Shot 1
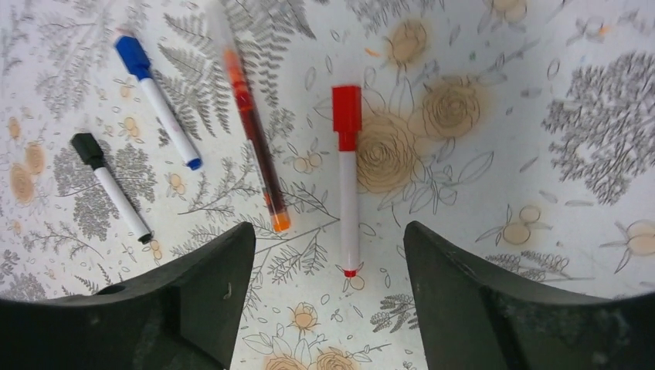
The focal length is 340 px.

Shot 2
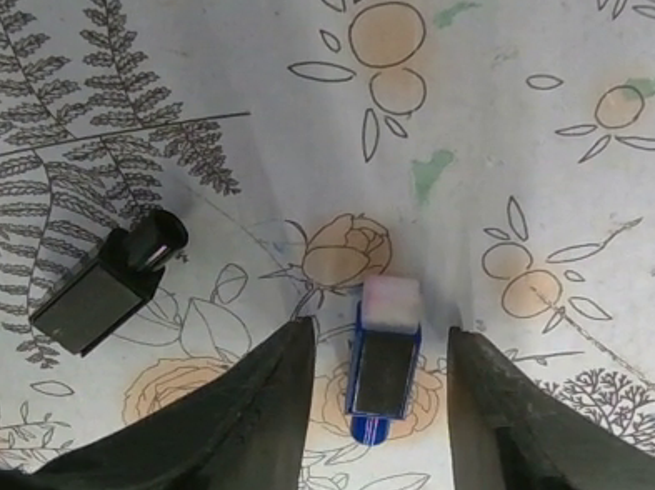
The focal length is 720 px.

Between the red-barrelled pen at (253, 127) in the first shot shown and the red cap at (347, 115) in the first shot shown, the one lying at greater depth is the red-barrelled pen.
